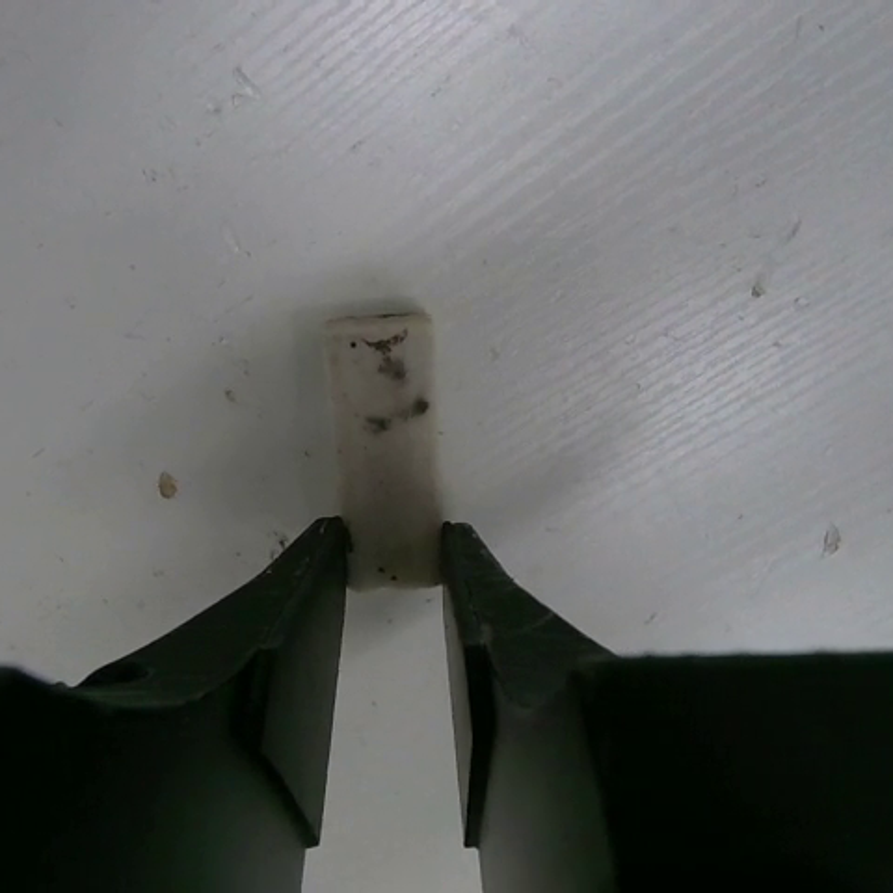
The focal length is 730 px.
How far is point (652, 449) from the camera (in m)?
0.148
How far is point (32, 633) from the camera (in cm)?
16.2
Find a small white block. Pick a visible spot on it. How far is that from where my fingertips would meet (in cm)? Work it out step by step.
Where the fingertips would meet: at (389, 536), depth ≈ 14.9 cm
Small white block: at (378, 354), depth ≈ 13.0 cm
Forward = object depth − fingertip depth = 13.0 − 14.9 = -1.9 cm
Right of the fingertips ≈ -0.1 cm
Down from the fingertips ≈ -3.5 cm
Total distance = √(forward² + right² + down²) = √((-1.9)² + (-0.1)² + (-3.5)²) = 4.0 cm
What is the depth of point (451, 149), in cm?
12.8
